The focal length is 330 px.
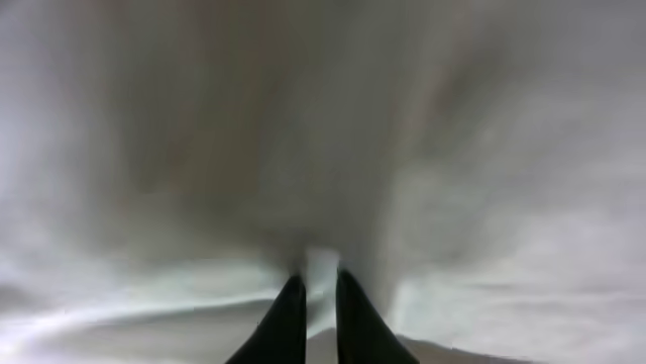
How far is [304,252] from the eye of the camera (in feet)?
0.306

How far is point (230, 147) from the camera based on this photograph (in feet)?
0.264

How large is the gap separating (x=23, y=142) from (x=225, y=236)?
0.056 metres

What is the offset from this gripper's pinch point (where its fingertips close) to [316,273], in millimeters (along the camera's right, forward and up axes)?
(-1, 2, 8)

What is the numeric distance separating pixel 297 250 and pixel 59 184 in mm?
68

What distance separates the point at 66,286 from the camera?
107 mm

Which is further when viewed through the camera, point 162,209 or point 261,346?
point 162,209

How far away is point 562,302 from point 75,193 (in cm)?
14.4

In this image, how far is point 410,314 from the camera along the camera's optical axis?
10.1cm

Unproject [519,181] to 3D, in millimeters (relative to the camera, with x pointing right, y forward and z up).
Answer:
(50, 82, 0)

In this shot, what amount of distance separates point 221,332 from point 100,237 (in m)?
0.049

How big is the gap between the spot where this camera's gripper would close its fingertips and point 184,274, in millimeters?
42

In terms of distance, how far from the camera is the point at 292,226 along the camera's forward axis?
0.294 feet

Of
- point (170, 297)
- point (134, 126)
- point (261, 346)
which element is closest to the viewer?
point (261, 346)

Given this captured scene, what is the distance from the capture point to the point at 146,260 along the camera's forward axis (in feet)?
0.323

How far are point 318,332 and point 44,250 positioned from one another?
89mm

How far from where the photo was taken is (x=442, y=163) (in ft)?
0.270

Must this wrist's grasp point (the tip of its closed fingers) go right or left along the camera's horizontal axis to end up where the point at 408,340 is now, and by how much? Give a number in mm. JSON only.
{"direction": "right", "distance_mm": 29}

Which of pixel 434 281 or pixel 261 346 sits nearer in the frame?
pixel 261 346

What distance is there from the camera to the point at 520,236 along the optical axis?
8.8 centimetres

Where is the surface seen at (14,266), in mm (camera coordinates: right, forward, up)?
(-95, 101, -27)

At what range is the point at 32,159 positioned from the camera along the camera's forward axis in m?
0.085

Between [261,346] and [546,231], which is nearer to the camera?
[261,346]

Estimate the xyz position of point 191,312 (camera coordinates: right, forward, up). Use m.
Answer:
(-0.042, 0.107, -0.043)

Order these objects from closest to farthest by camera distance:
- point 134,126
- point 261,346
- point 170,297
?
point 261,346, point 134,126, point 170,297

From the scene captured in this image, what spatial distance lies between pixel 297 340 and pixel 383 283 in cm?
3.9
